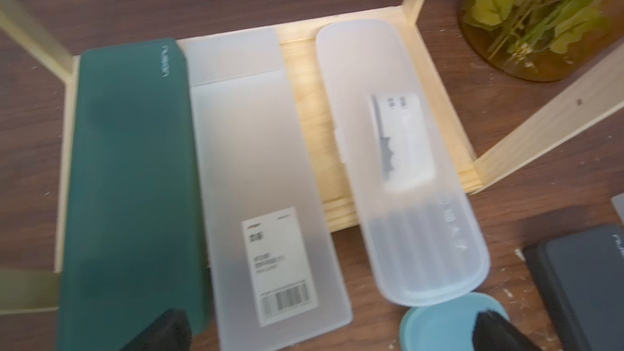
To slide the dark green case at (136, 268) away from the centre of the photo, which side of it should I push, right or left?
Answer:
right
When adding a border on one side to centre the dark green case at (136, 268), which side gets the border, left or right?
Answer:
left
